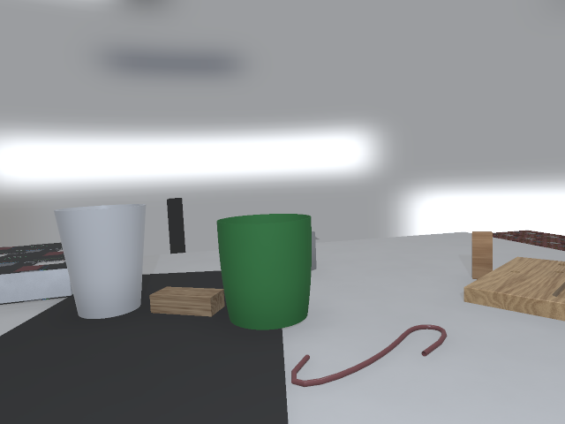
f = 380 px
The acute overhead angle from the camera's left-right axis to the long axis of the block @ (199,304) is 16°.
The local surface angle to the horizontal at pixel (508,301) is 90°.
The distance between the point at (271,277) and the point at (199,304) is 9.0cm.
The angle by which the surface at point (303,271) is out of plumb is 4°.
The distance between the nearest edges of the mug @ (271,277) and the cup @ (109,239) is 8.5cm.
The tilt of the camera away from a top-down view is 85°.
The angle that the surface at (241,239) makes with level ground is 89°.
